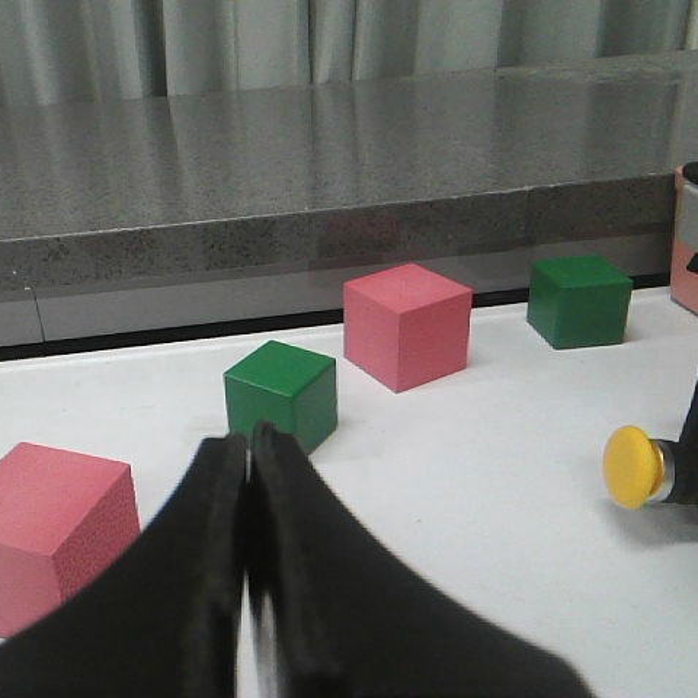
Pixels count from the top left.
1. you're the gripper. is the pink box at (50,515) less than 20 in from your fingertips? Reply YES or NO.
YES
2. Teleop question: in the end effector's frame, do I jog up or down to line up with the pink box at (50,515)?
down
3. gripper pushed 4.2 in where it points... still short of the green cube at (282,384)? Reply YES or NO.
YES
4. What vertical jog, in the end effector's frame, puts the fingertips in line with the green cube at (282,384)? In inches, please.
down: 4.0
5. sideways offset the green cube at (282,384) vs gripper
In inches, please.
right: 1.0
